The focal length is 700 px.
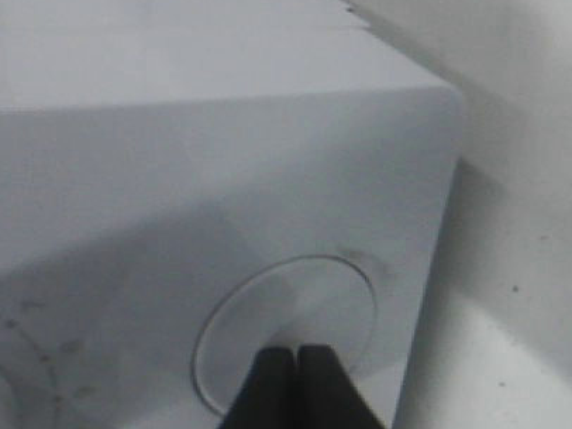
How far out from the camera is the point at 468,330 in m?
0.152

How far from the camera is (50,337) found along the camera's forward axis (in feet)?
0.329

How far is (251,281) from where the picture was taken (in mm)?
113

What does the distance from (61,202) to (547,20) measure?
8.7 cm

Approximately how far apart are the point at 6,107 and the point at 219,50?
0.131 feet

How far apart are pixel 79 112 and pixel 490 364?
0.329 feet

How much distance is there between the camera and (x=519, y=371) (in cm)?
14.0

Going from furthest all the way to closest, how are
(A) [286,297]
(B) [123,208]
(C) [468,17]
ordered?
1. (C) [468,17]
2. (A) [286,297]
3. (B) [123,208]

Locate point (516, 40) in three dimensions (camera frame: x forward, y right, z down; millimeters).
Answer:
(131, 42, -32)

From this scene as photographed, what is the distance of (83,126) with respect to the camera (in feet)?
0.292

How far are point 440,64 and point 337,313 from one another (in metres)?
0.061

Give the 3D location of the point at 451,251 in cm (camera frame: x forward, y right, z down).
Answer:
(15.4, 3.6, 0.8)

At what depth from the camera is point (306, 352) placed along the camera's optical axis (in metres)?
0.115

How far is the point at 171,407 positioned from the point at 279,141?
0.160ft

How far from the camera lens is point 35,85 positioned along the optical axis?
0.300ft

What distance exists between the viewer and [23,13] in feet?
0.376

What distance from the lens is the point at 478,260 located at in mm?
147

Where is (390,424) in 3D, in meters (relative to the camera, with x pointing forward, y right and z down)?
(0.153, 0.023, 0.045)

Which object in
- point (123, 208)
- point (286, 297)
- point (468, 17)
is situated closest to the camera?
point (123, 208)

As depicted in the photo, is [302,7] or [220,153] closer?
[220,153]

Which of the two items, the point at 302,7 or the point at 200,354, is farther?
the point at 302,7
